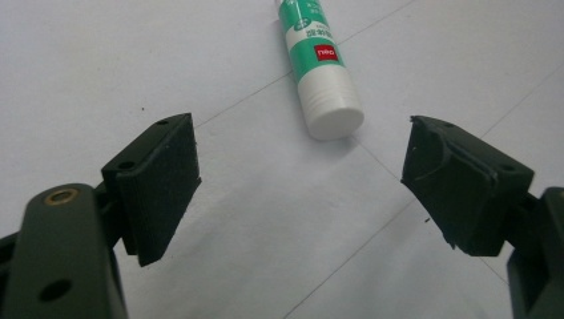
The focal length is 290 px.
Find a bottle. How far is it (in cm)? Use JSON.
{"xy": [331, 108], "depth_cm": 12.2}
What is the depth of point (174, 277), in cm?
11.1
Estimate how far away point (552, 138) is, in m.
0.142
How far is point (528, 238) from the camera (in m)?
0.064
